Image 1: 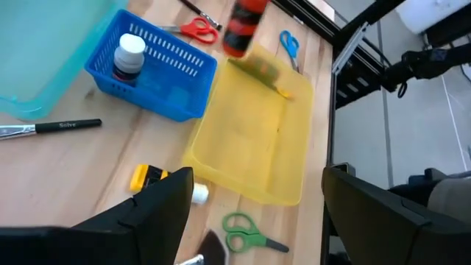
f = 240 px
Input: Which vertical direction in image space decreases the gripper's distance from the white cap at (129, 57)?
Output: up
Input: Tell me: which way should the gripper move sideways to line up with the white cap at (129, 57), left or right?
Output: left
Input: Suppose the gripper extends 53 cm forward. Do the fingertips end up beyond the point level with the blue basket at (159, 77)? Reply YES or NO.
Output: YES
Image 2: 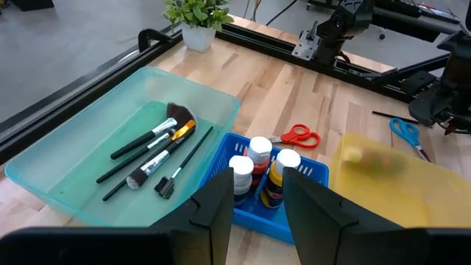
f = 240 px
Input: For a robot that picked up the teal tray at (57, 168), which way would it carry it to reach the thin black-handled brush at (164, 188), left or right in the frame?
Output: right
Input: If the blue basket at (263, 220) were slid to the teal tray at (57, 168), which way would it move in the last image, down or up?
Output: up
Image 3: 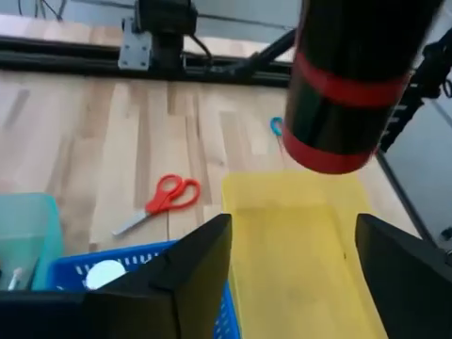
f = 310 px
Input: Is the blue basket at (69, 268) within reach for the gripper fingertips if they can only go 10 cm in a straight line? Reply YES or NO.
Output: NO
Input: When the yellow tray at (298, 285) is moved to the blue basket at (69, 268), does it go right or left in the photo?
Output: left
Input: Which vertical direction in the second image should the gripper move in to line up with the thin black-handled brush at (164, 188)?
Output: down
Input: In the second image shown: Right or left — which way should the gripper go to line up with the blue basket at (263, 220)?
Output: right
